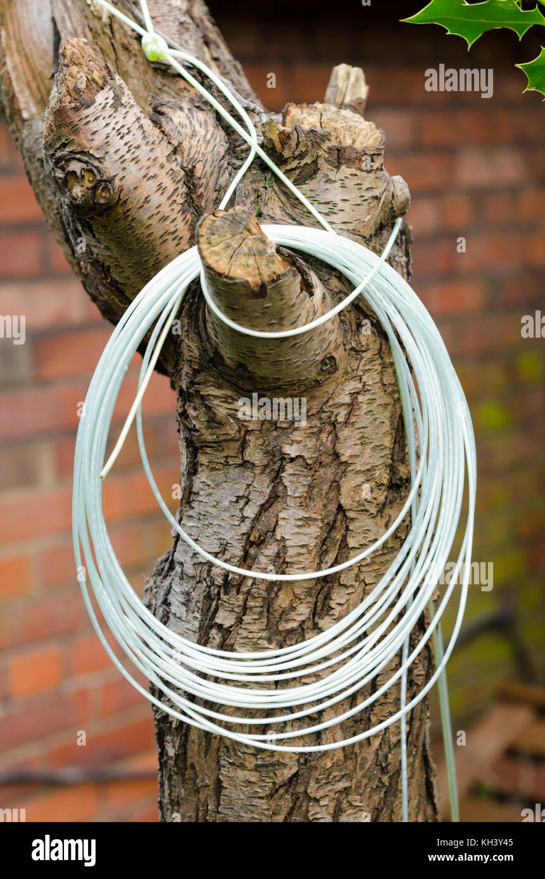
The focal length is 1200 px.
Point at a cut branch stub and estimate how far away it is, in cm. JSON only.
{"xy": [112, 174], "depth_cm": 65.7}
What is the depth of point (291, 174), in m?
0.70
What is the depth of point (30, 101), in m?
0.77
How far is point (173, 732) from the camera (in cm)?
73.0
